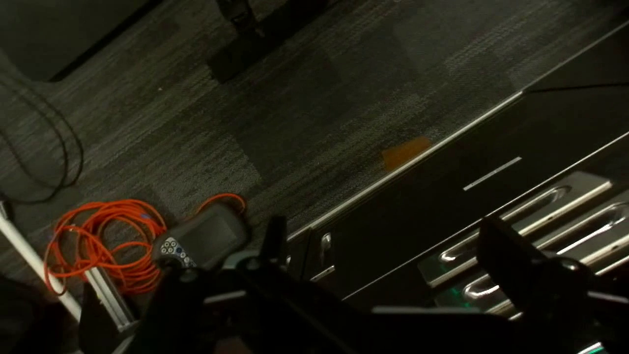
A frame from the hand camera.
Input: Say whether the grey handheld controller at [211, 233] is located less than 1900 millimeters from the camera that shot this. (Y/N)
Output: Y
Input: Need depth of the surface at [131, 139] from the camera. Report lengths in mm.
Output: 1061 millimeters
Input: How far back is the surface at [417, 142] relative to the surface at [477, 218], as seen by the camera? Report lengths in mm.
Output: 550 millimeters
Input: how far away is the surface at [218, 150] from the camera in this shot
Report lengths in mm.
Output: 1046 millimeters
Input: what is distance of the surface at [114, 309] to the camera
Report lengths in mm.
Output: 1063 millimeters
Input: What's the length of the vector from the grey handheld controller at [211, 233] to the surface at [477, 218]? Report lengths in mm.
Output: 814 millimeters
Input: Judging by depth only, is the surface at [484, 297] nearer to the viewer than the surface at [215, 73]? (Y/N)
Output: Y
